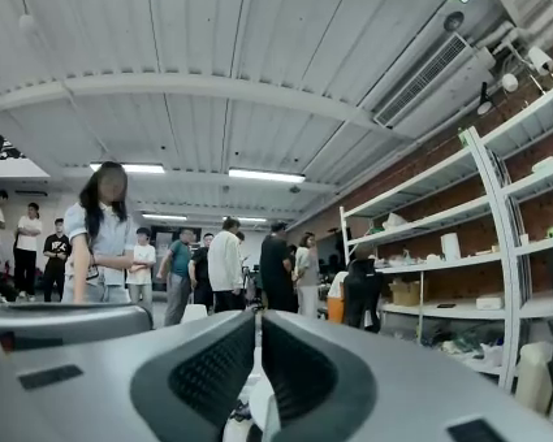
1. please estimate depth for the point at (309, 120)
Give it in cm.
260
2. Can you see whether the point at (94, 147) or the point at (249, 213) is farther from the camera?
point at (249, 213)
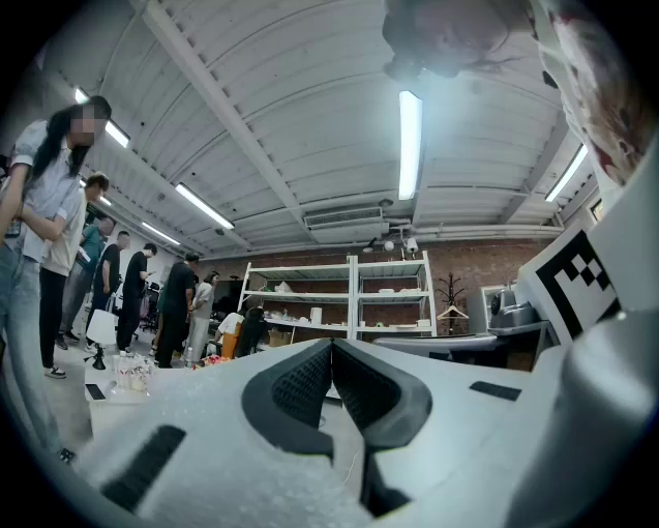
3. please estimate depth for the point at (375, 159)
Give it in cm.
187
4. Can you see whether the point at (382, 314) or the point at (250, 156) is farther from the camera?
point at (382, 314)
